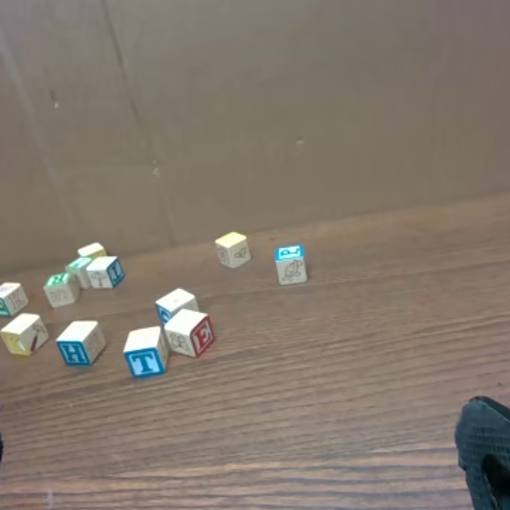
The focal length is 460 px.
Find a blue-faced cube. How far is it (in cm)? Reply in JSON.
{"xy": [145, 347], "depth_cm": 39.4}
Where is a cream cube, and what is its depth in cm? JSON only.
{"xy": [24, 333], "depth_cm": 46.9}
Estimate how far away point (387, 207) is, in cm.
61.4
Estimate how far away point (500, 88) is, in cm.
53.8
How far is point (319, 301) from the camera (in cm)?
45.8
